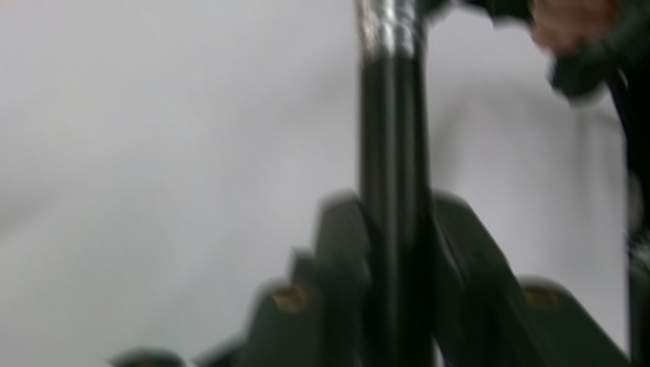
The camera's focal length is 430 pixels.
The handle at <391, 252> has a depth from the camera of 3.4 inches.
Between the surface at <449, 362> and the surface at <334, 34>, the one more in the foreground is the surface at <449, 362>.
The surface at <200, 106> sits 11.6 inches from the camera.
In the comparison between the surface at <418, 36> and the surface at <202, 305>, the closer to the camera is the surface at <418, 36>.
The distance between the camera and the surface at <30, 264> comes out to 7.5 inches.
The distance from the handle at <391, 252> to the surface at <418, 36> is 1.9 inches.
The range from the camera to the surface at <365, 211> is 3.6 inches.
